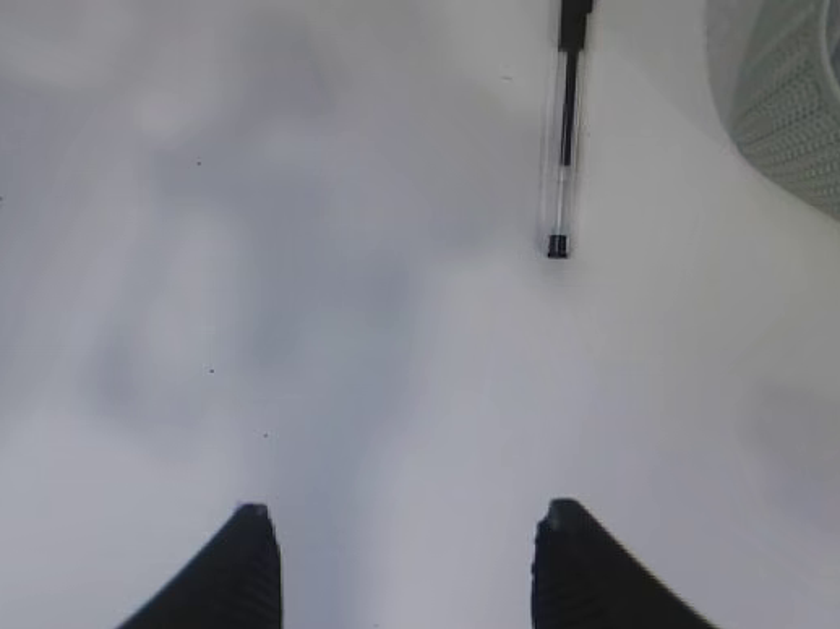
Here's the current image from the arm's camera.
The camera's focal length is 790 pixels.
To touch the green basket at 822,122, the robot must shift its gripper 13.3 cm right, 3.7 cm up and 15.3 cm forward.
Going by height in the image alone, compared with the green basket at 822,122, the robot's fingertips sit lower.
